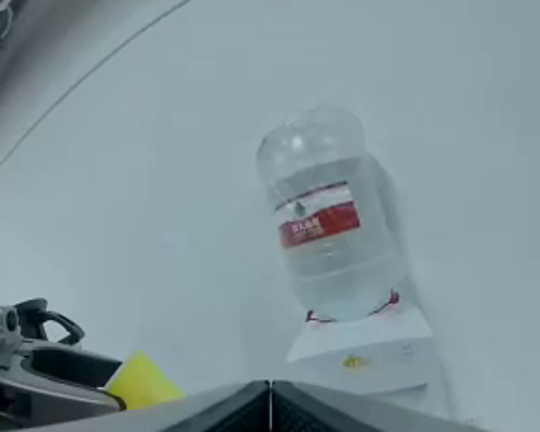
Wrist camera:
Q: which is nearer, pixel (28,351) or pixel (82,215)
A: pixel (28,351)
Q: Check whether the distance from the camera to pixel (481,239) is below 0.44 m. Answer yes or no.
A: no
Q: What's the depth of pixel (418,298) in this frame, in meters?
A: 0.688 m
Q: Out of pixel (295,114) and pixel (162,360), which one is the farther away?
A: pixel (162,360)
